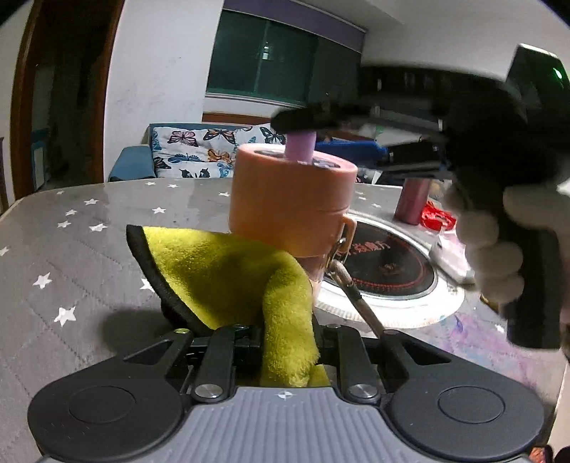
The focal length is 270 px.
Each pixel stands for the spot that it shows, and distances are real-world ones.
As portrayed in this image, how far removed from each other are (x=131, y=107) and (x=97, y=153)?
0.423 metres

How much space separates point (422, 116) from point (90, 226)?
1.273ft

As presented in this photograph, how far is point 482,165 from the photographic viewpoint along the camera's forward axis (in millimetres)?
113

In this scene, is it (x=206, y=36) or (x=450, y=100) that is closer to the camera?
(x=450, y=100)

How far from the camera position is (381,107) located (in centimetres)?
10.1

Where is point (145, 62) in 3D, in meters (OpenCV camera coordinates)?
(-1.017, -1.383, 1.357)

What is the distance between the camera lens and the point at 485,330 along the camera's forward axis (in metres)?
0.239

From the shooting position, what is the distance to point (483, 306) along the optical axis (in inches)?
11.25

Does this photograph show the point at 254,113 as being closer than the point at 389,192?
No

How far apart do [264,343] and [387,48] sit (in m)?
3.678

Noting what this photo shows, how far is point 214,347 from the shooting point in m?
0.083

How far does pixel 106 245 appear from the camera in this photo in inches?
10.37

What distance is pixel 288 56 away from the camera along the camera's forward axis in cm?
245.8

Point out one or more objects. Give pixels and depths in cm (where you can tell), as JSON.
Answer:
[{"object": "round induction cooktop", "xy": [388, 270], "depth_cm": 33.0}, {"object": "grey star-patterned table", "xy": [71, 249], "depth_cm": 24.0}, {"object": "pink container", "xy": [292, 199], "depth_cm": 14.9}, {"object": "pink cup", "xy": [413, 203], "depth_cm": 51.0}, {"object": "yellow-green cloth", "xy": [221, 277], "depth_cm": 14.4}, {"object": "metal clasp", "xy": [351, 285]}]

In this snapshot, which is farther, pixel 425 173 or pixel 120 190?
pixel 120 190

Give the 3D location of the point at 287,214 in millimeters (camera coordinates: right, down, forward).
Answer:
(1, -22, 153)

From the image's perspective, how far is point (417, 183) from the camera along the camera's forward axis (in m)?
0.490

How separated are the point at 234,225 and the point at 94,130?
203.6 centimetres
